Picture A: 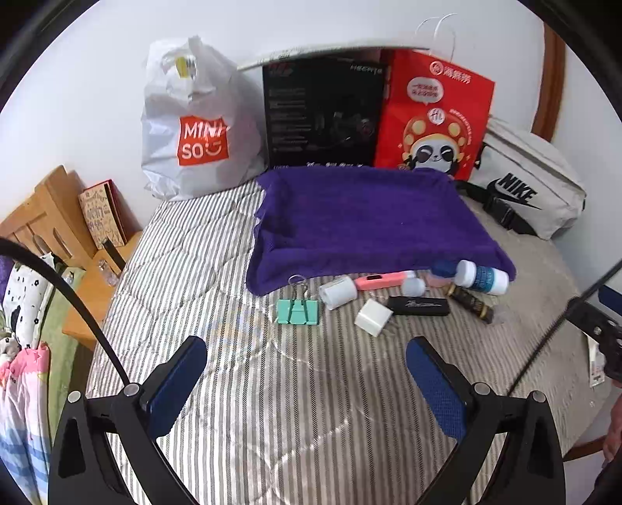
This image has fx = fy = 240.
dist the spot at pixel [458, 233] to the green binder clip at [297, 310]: 29.5 cm.
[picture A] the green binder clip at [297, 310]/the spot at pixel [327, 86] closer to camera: The green binder clip at [297, 310].
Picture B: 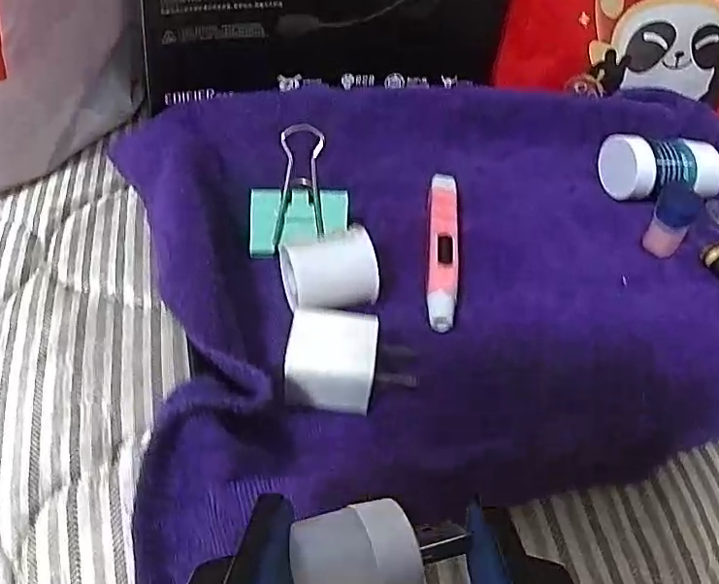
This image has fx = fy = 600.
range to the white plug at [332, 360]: 18.5 cm.
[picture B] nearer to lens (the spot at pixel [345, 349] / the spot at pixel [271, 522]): The spot at pixel [271, 522].
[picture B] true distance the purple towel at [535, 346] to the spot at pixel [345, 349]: 8.6 cm.
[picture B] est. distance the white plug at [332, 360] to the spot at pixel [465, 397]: 5.5 cm.
